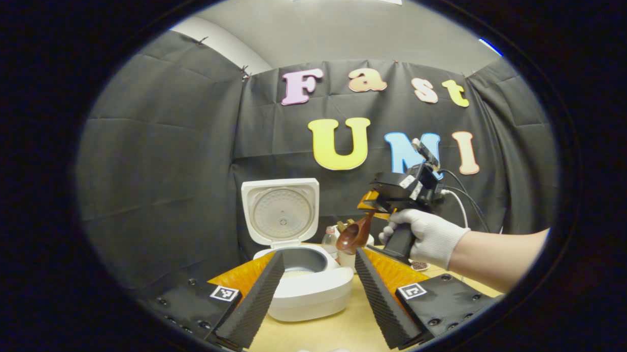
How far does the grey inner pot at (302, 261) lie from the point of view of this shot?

I'd say 0.578 m.

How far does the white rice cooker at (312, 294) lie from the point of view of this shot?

I'd say 0.289 m.

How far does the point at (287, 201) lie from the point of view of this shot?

I'd say 0.544 m.

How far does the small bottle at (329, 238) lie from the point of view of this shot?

I'd say 0.590 m.

